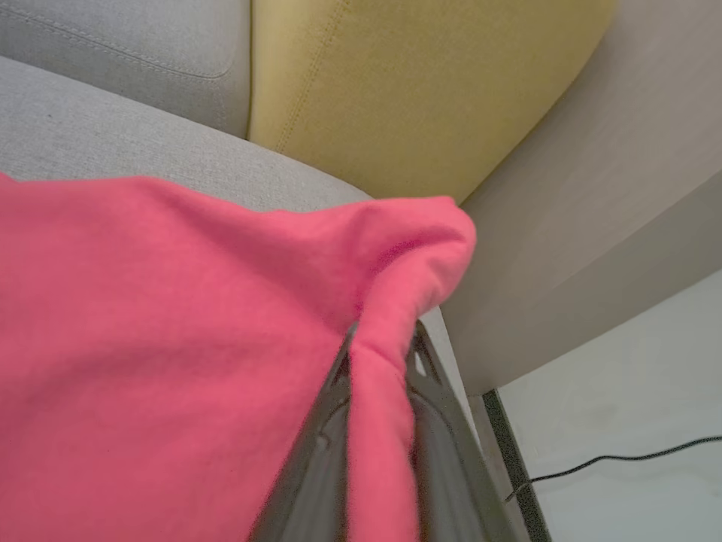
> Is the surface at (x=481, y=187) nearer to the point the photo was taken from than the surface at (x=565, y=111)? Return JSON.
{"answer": false}
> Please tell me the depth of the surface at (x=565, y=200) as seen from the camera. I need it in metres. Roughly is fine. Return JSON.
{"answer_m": 0.44}
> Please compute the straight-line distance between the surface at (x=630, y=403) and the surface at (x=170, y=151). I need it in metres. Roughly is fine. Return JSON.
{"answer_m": 0.69}
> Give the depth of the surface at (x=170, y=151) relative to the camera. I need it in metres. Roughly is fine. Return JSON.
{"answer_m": 0.30}
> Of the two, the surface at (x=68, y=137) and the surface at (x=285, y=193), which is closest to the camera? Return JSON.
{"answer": "surface at (x=68, y=137)"}
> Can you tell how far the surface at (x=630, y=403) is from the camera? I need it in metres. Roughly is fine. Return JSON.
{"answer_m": 0.54}
